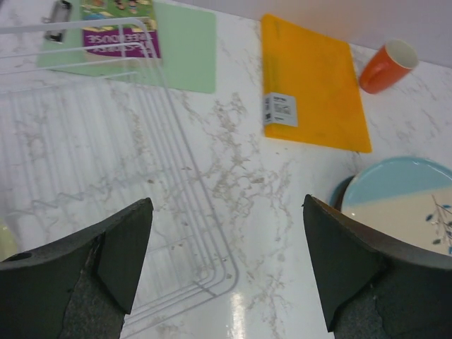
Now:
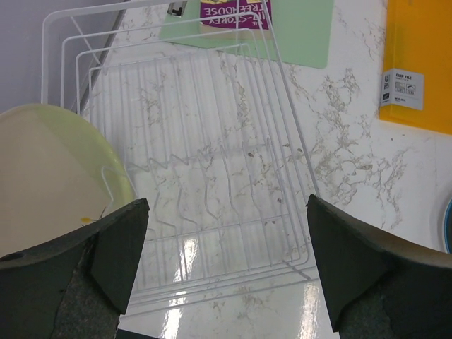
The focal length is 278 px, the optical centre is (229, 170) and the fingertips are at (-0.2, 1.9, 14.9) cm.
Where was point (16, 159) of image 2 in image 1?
out of view
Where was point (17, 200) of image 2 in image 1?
out of view
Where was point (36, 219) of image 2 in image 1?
out of view
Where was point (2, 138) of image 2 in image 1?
out of view
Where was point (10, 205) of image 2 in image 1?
out of view
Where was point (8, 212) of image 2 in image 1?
out of view
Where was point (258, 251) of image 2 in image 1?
[168, 277]
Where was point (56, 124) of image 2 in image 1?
out of view
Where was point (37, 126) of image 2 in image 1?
out of view
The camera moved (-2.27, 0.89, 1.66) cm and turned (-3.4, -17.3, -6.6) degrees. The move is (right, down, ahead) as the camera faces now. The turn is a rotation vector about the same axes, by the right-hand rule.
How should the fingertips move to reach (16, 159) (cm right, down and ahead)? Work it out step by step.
In image 1: out of view, so can't triangulate
Depth by eye ≈ 25.5 cm
Right of the camera ≈ -19.9 cm
Down from the camera ≈ -1.1 cm
From the fingertips = (right, down, depth) - fingertips = (-19.9, -1.1, 25.5) - (-0.2, 1.9, 14.9) = (-19.7, -3.0, 10.6) cm
If I closed now, would that point be between the fingertips? no
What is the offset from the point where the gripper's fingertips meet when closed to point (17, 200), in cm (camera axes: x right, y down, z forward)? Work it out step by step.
In image 1: out of view, so can't triangulate
Depth by eye ≈ 24.6 cm
Right of the camera ≈ -19.1 cm
Down from the camera ≈ 2.7 cm
From the fingertips = (right, down, depth) - fingertips = (-19.1, 2.7, 24.6) - (-0.2, 1.9, 14.9) = (-18.9, 0.8, 9.7) cm
If I closed now, would that point be between the fingertips? no
